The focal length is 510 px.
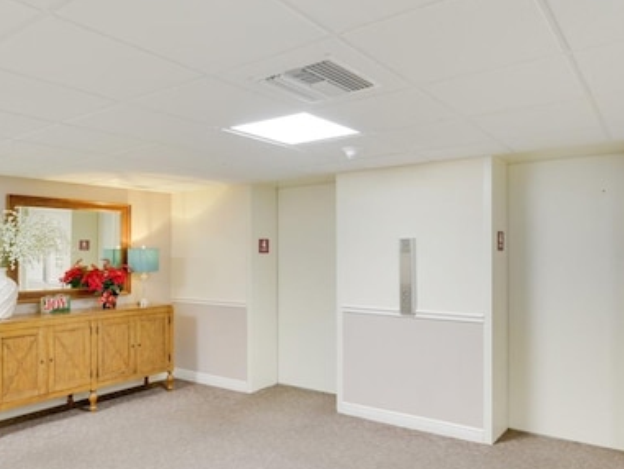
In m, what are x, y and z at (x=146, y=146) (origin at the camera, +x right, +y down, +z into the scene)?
(-1.18, -0.62, 3.80)

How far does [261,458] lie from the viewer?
12.6ft

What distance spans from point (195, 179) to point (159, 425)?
243 centimetres

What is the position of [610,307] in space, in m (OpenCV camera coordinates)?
(2.39, 0.59, 3.87)

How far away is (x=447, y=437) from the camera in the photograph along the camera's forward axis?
4135mm

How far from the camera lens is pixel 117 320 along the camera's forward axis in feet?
17.8

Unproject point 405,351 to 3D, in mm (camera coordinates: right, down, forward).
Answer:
(854, 1067, 4494)

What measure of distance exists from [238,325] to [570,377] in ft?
11.6

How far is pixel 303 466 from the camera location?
366cm

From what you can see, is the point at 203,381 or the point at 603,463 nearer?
the point at 603,463

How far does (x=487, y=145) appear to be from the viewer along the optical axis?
12.0 feet

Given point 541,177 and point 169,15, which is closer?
point 169,15

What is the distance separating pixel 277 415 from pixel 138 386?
6.70 feet

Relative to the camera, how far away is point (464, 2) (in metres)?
1.63

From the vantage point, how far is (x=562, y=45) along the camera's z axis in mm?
1915

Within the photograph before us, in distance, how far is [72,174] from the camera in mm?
5064

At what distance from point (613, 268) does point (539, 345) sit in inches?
34.7

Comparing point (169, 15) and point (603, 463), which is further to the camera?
point (603, 463)

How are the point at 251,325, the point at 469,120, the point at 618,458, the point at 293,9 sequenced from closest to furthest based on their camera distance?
1. the point at 293,9
2. the point at 469,120
3. the point at 618,458
4. the point at 251,325

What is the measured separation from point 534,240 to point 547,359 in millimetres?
1034

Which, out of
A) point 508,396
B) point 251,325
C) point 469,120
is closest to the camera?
point 469,120

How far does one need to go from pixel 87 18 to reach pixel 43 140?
2100mm

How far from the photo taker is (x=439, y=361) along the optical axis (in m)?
4.28
